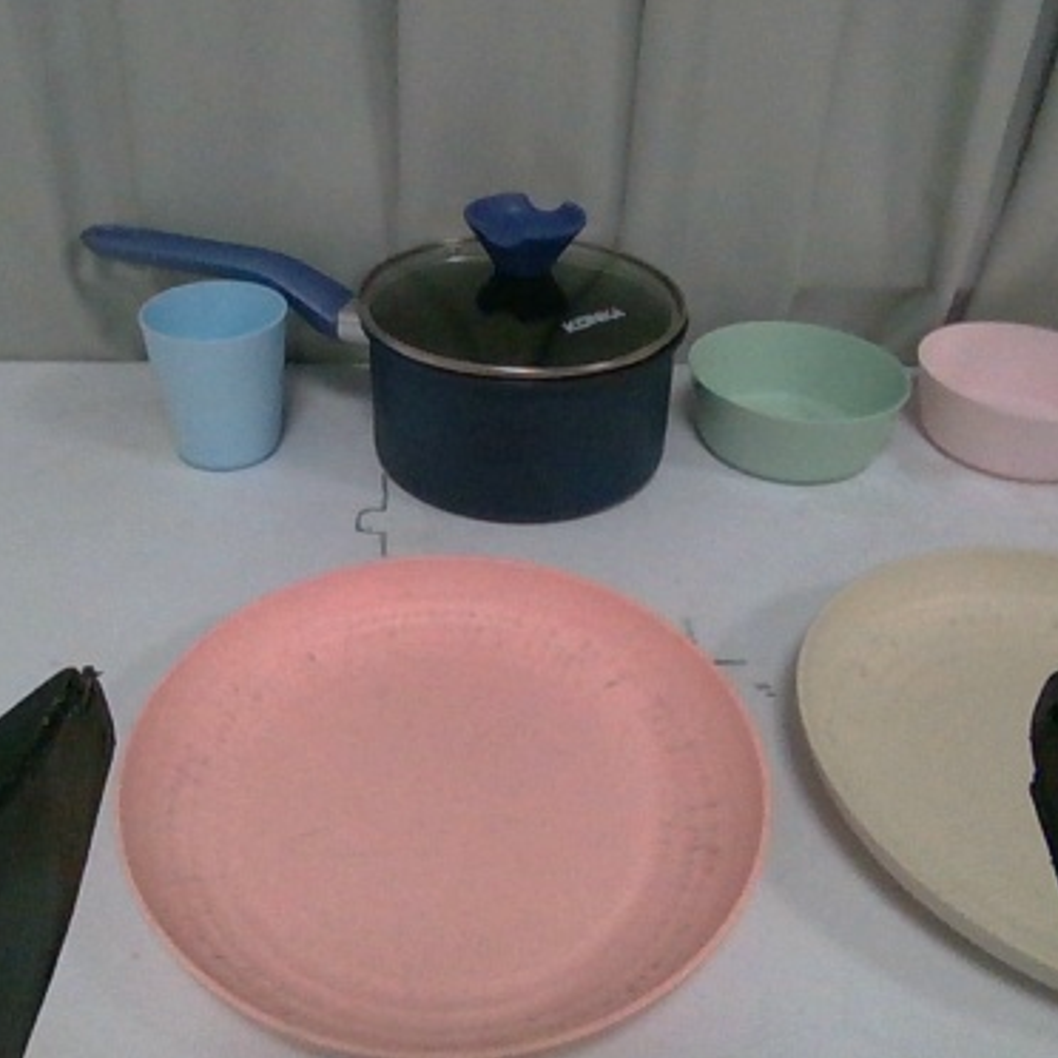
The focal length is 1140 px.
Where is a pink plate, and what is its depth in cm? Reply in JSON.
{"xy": [445, 803], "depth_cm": 41.7}
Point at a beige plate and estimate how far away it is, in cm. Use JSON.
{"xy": [957, 723], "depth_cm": 44.3}
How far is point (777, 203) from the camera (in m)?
0.636
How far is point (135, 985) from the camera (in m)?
0.353
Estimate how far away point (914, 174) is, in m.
0.643
